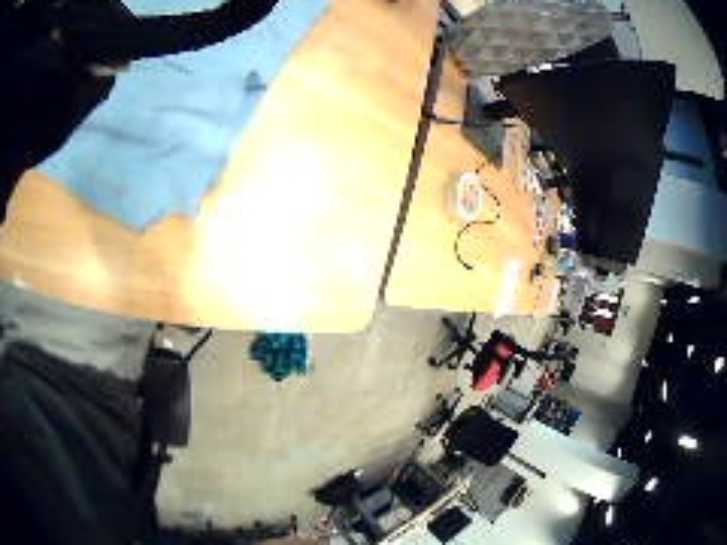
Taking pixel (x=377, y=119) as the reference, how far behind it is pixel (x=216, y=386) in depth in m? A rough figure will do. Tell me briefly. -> Pixel (x=216, y=386) sits 0.67 m further back.
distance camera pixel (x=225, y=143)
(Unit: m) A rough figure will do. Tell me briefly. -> I'd estimate 0.20 m.
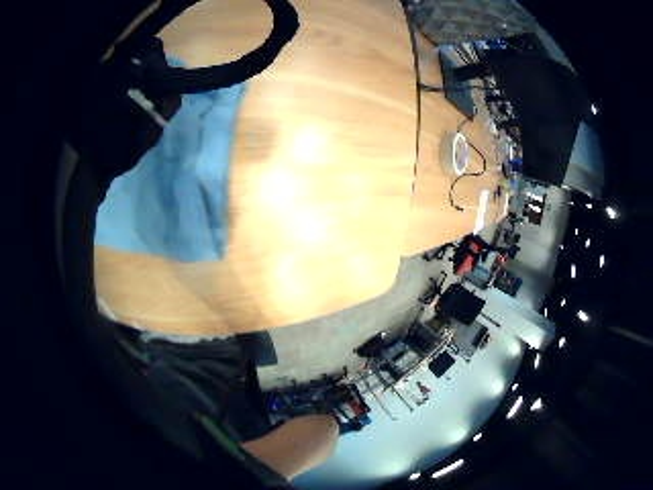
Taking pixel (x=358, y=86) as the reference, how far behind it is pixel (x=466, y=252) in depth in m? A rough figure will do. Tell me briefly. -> Pixel (x=466, y=252) sits 1.07 m further back.
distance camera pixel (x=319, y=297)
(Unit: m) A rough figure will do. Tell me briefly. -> I'd estimate 0.23 m.
